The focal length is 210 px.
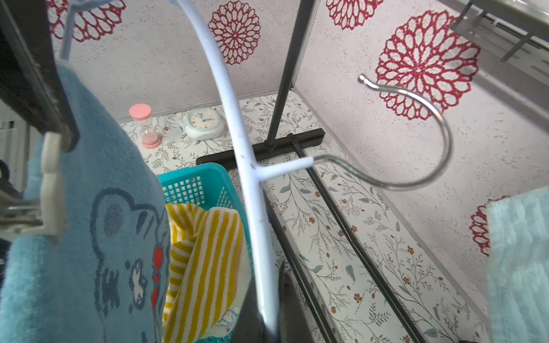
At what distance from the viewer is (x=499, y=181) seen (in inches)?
16.45

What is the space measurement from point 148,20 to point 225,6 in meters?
0.194

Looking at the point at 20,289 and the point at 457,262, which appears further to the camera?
the point at 457,262

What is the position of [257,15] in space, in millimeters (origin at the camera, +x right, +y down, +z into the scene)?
(-51, -428, 612)

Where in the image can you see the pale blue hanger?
[244, 164]

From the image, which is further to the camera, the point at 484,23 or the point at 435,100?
the point at 435,100

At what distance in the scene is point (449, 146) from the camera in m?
0.470

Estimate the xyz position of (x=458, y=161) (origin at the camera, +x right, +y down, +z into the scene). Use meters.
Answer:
(0.402, -0.020, 0.466)

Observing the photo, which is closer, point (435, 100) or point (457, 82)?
point (457, 82)

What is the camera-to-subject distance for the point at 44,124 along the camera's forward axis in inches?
2.97

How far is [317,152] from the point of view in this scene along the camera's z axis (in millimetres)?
653

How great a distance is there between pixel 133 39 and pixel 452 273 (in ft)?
3.092

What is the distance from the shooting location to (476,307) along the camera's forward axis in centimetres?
49.0

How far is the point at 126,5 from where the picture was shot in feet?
1.501

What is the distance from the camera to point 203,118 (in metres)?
0.601

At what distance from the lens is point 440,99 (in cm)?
45.8

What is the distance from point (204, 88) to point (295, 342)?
74.5 cm

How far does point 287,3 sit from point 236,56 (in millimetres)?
210
